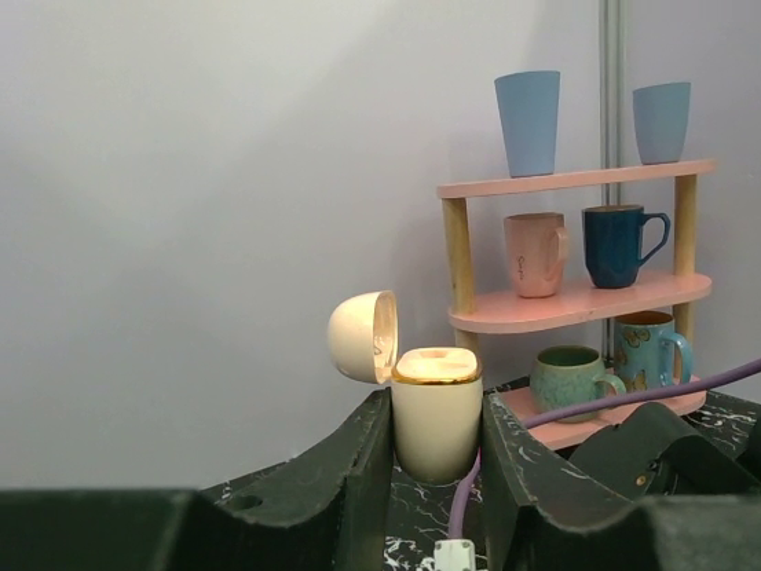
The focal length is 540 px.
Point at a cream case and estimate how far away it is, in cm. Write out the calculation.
Location: (438, 379)
Opposite edges: (361, 295), (472, 462)
Size in the image = sqrt((472 - 361)^2 + (462 - 295)^2) = 201 px
Physical size ≈ 4.8 cm
Depth = focal length * physical size / size in the image = 540 * 4.8 / 201 = 12.9 cm
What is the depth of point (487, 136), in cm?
85.1
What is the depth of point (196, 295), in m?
0.661
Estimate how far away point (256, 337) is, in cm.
71.5
